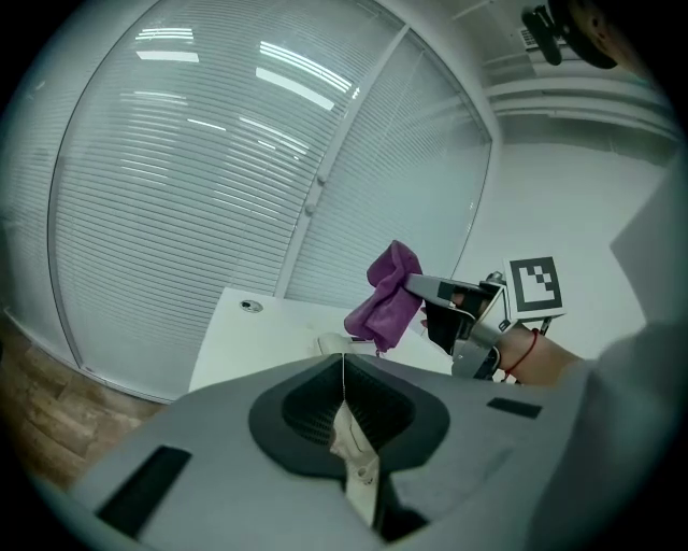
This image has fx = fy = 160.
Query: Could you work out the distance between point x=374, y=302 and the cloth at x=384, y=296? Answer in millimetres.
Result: 16
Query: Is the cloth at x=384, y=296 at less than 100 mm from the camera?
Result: No.
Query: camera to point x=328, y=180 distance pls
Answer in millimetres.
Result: 510
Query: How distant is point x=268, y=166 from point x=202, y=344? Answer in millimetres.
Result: 499
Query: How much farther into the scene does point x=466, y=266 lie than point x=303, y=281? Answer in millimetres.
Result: 374
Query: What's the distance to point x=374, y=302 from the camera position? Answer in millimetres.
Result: 222
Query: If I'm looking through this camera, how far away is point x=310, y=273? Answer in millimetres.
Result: 602
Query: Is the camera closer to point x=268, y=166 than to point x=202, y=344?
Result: No.
